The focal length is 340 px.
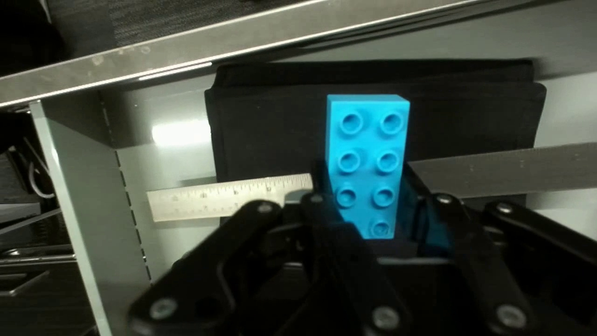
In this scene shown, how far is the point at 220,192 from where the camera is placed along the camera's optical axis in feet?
0.798

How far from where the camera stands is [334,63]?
24.7 cm

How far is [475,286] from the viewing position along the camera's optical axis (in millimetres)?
75

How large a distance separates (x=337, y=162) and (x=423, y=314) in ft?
0.282

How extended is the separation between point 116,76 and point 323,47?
0.471 ft

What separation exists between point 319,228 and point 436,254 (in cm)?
4.5

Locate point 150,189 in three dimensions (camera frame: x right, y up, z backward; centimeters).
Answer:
(-13.5, -1.8, -31.1)

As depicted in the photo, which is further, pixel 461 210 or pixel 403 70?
pixel 403 70

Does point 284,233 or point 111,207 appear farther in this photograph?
point 111,207

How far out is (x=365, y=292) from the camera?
73 mm

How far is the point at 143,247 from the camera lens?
32.6 cm

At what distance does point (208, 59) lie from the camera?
0.203m

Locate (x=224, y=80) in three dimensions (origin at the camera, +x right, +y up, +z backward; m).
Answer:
(-0.056, 0.066, -0.255)

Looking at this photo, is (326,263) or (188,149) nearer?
(326,263)

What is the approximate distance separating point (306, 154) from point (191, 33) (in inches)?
4.36

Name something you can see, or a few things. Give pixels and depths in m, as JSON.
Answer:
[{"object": "ruler", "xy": [228, 197], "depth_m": 0.243}, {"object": "blue brick", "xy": [366, 151], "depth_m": 0.157}]

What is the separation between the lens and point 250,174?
10.38 inches

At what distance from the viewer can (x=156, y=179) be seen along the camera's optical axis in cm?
30.7
